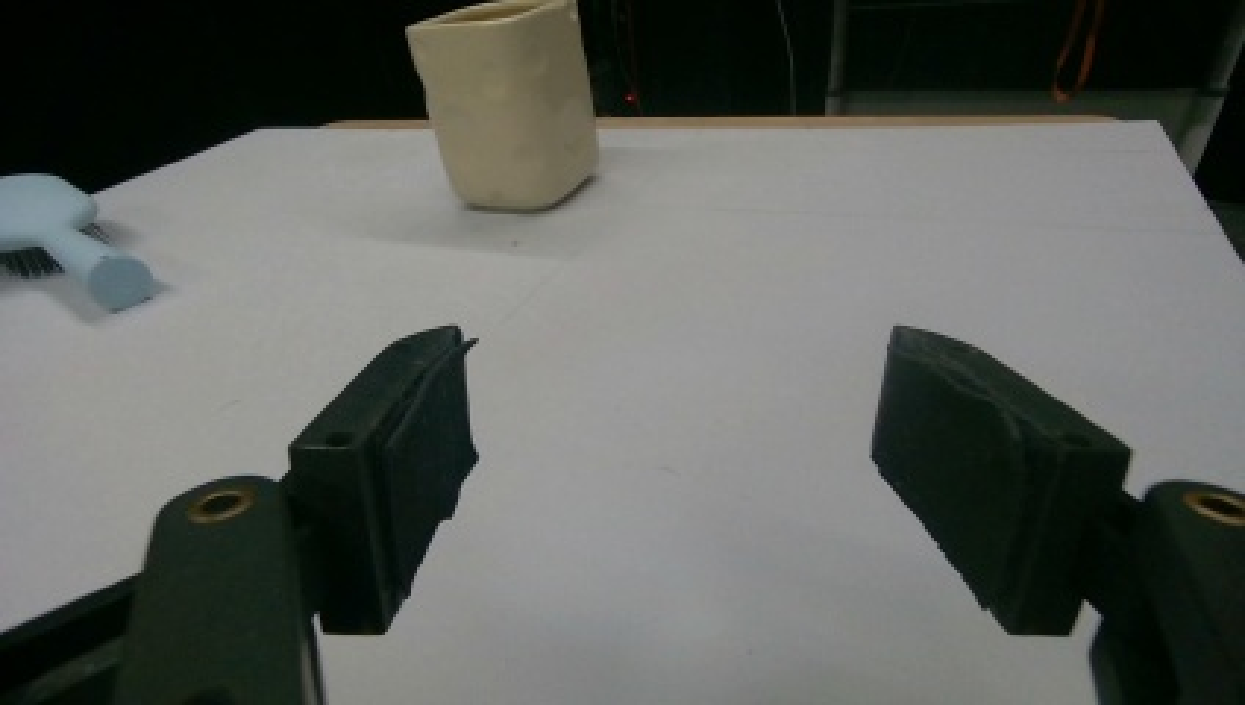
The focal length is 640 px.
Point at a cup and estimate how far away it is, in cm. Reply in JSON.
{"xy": [494, 51], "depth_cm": 33.2}
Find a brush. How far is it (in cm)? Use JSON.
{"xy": [48, 212], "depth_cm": 40.5}
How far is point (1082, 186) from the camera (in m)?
0.32
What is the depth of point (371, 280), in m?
0.34
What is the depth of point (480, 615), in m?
0.17
